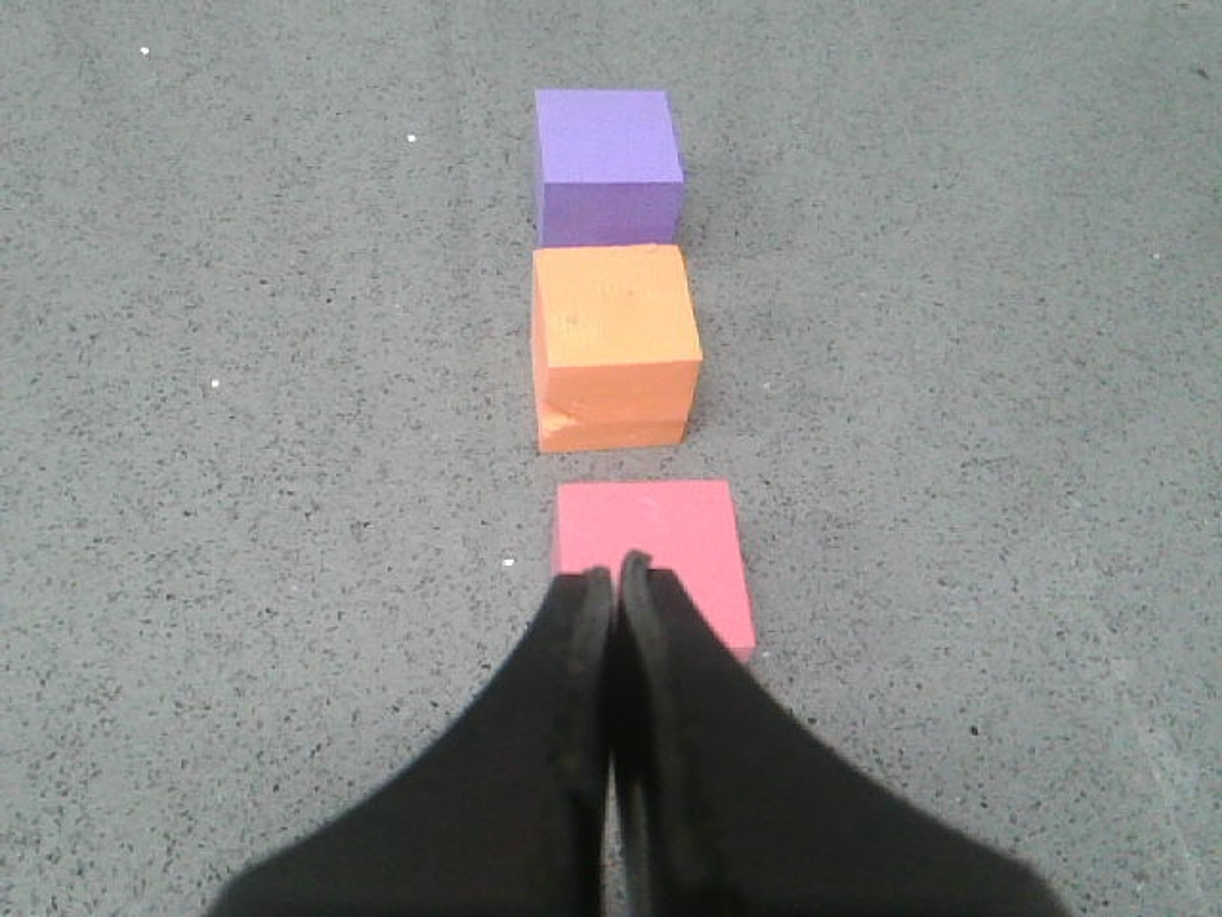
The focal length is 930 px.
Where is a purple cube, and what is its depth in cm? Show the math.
Pixel: (608, 167)
Edges: (537, 169), (680, 169)
Size in pixels = 680 - 537 = 143 px
True size: about 6.2 cm
Distance from the camera = focal length * true size / size in pixels = 930 * 6.2 / 143 = 40.3 cm
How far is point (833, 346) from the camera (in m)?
0.44
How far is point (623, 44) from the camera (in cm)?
55.2
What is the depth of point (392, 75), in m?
0.52
